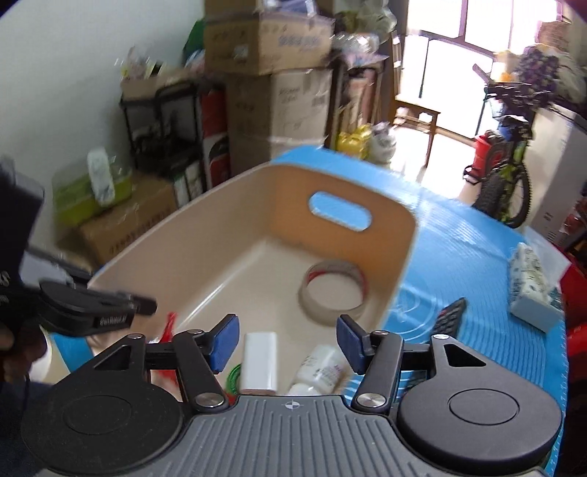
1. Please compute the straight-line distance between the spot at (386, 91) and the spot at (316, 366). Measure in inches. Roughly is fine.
78 inches
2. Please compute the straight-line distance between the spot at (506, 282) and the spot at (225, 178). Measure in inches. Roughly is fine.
47 inches
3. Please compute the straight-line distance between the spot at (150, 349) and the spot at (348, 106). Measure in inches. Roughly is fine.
63 inches
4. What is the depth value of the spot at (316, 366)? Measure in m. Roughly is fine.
0.23 meters
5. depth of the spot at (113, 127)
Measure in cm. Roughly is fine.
93 centimeters
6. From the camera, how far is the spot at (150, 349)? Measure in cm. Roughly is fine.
8 centimeters
